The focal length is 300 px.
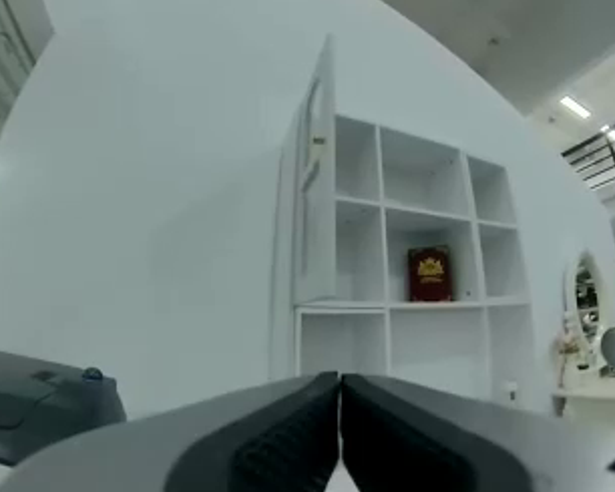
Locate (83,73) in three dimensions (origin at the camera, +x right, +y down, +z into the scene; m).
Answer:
(-0.968, -0.708, 1.027)

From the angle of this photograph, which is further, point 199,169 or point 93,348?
point 199,169

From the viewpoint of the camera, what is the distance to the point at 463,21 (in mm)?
4253

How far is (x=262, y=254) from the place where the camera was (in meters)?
1.079

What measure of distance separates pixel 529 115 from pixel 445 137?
5826 mm

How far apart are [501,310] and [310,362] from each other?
3.000 feet

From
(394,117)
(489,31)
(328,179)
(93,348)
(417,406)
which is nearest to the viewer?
(417,406)

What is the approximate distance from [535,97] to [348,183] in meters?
6.433

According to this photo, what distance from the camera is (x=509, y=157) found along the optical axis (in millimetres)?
1676

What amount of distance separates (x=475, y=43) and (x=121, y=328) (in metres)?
6.885

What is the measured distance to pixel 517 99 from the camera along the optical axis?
16.562 ft

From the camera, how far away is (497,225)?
3.628 ft

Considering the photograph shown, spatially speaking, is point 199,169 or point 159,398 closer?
point 159,398

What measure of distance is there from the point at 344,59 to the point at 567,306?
1979mm

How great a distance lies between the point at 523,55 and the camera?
176.84 inches

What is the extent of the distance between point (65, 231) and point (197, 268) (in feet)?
1.579

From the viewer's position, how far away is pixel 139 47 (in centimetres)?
112.4

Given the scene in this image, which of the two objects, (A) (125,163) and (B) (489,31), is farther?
(B) (489,31)

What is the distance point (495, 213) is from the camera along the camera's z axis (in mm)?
1251

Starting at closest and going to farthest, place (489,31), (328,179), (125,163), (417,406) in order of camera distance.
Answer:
(417,406), (328,179), (125,163), (489,31)

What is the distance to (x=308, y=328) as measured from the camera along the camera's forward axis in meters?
1.040

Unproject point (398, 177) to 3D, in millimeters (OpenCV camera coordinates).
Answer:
(411, -309, 1304)

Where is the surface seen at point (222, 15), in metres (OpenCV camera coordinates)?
(-0.461, -1.167, 1.288)
